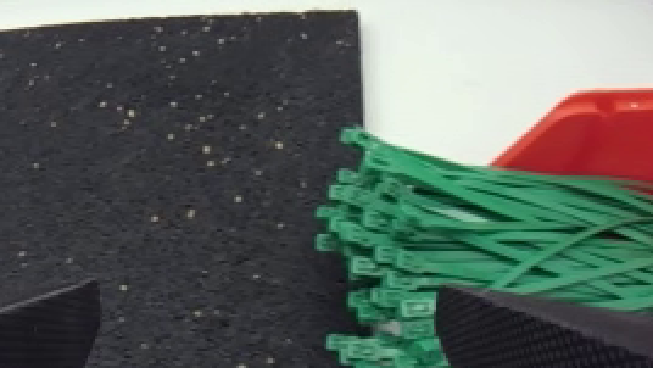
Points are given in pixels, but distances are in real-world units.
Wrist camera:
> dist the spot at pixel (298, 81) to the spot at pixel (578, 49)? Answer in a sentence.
The distance is about 0.255 m.
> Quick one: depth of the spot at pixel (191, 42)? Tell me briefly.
About 0.436 m from the camera.
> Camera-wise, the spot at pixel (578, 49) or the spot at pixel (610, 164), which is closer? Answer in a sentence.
The spot at pixel (610, 164) is nearer.
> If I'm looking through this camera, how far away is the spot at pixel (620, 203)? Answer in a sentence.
It's 0.285 m away.
